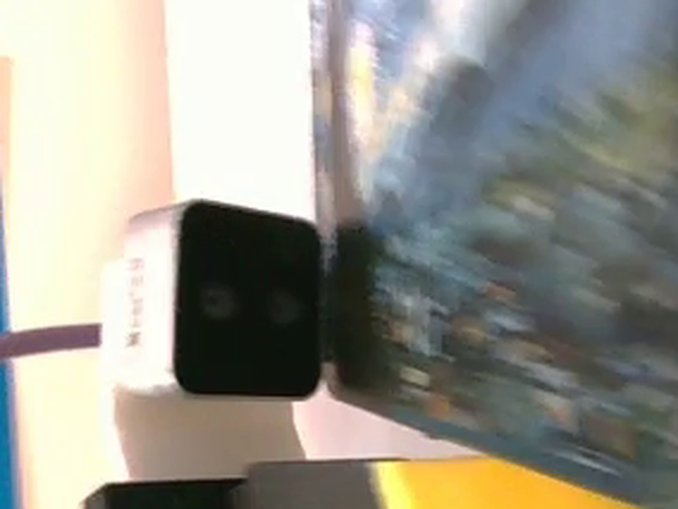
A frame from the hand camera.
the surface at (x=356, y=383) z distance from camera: 18.4cm
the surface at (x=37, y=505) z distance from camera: 75.5cm
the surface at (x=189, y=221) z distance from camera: 19.5cm
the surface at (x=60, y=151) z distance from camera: 78.6cm
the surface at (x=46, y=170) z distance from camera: 78.0cm
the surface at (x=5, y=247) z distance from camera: 76.3cm
